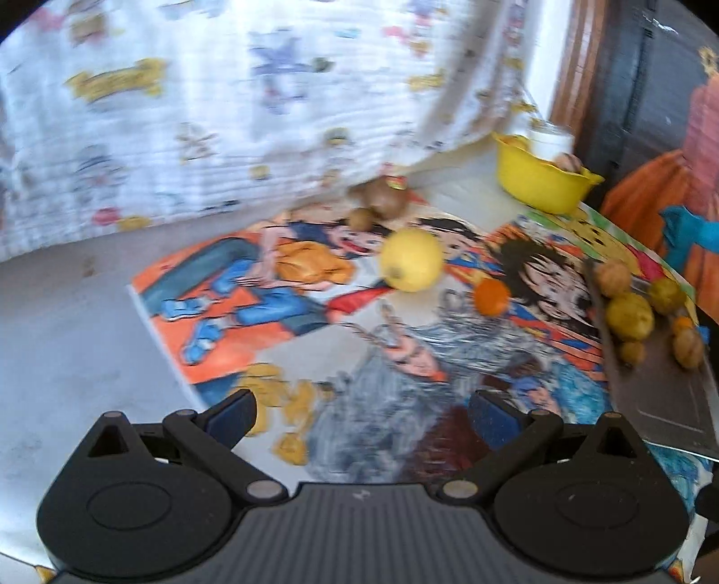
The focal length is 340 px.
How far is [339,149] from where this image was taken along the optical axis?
0.948 feet

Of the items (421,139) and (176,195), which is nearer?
(176,195)

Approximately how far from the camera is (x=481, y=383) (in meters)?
0.220

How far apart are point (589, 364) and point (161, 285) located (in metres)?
0.384

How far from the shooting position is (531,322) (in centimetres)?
28.3

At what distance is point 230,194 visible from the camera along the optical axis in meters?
0.249

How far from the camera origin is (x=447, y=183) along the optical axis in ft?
1.705

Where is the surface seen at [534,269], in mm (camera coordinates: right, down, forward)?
(204, -51, 356)

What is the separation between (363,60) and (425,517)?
32.0cm

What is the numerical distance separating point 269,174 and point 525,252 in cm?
31.5

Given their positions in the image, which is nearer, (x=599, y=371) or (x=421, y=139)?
(x=599, y=371)

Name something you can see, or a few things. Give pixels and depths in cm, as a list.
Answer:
- lemon (411, 259): 26.0 cm

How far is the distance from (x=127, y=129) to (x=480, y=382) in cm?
30.3

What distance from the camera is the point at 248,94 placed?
198 millimetres

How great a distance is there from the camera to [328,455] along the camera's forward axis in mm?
161

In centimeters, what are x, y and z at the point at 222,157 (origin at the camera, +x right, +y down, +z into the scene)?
(-10.6, -11.8, 21.8)

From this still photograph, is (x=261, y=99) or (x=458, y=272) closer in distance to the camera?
(x=261, y=99)

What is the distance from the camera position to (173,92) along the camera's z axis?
0.163m
